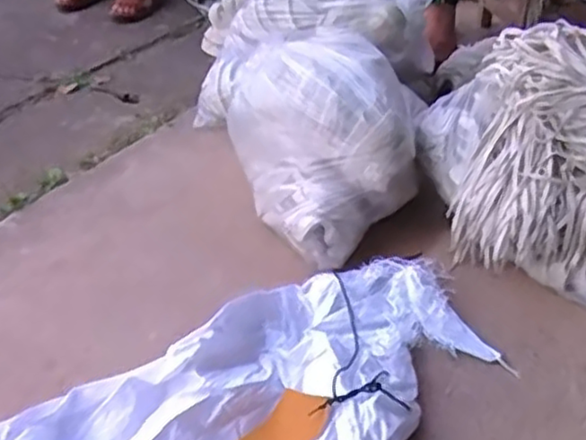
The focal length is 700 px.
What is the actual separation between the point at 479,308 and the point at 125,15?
5.579 feet

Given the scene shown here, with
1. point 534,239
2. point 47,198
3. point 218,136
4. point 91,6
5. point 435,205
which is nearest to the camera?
point 534,239

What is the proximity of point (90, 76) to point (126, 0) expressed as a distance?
0.496 metres

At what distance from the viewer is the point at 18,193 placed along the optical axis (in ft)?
4.911

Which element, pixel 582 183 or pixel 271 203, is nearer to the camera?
pixel 582 183

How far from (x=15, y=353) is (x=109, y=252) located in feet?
0.844

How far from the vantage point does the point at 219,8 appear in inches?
82.89

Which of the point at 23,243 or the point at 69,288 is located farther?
the point at 23,243

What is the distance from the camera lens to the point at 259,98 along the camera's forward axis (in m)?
1.403

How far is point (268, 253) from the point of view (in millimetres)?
1362

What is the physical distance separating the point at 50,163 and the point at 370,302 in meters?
0.849

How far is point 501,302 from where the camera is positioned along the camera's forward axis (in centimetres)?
114.5

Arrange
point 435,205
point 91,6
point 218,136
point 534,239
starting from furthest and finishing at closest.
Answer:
point 91,6, point 218,136, point 435,205, point 534,239

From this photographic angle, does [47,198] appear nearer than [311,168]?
No

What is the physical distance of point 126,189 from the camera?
1.495 metres

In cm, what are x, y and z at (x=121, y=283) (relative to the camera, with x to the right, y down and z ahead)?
(-29.9, 11.1, 123.2)

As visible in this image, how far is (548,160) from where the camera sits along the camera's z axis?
1.132 meters

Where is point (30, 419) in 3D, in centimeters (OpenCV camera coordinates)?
(-34.7, 26.4, 93.6)

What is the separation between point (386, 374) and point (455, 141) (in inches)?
18.98

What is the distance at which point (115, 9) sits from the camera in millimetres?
2349

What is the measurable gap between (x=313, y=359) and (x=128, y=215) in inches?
22.60

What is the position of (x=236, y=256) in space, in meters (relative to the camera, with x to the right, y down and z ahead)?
(-0.108, 0.070, 1.340)

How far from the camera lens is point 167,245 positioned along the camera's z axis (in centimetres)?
133.1
